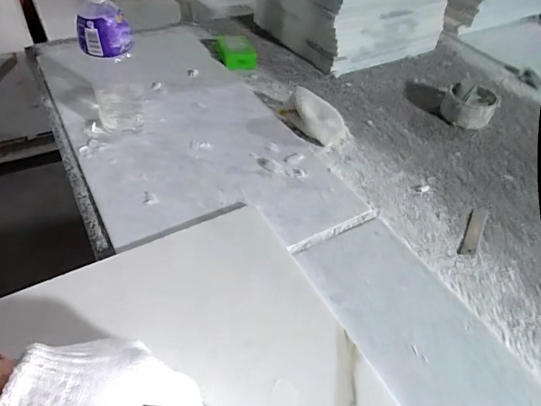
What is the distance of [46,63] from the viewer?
0.73 m

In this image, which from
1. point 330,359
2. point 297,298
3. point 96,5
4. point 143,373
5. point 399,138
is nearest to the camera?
point 143,373

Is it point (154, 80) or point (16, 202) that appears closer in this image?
point (154, 80)

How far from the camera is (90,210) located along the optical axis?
48.5cm

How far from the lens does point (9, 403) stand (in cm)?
22.0

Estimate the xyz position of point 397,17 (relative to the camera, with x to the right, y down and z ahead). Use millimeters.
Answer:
(237, -345, 724)

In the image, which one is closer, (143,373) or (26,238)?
(143,373)

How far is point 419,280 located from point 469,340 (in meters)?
0.07

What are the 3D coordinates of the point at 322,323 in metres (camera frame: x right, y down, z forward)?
(0.051, 0.119, 0.381)

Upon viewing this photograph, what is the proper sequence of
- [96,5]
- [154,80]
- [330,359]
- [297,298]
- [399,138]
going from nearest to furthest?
1. [330,359]
2. [297,298]
3. [96,5]
4. [399,138]
5. [154,80]

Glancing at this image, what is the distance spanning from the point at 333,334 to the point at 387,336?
0.06m

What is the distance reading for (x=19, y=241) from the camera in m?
1.64

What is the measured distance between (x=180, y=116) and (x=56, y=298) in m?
0.34

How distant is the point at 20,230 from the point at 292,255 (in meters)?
1.59

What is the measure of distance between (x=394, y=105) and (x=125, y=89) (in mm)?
442

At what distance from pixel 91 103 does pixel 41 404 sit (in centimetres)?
51.6

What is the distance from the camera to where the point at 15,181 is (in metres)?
1.59

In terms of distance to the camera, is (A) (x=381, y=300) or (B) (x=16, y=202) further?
(B) (x=16, y=202)

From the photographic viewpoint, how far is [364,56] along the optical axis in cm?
73.9

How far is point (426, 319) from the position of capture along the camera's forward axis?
0.39 m

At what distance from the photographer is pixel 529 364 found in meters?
0.38

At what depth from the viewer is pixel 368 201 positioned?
51.4 cm

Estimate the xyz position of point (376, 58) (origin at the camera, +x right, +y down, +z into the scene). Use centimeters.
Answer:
(20.8, -28.2, 76.0)
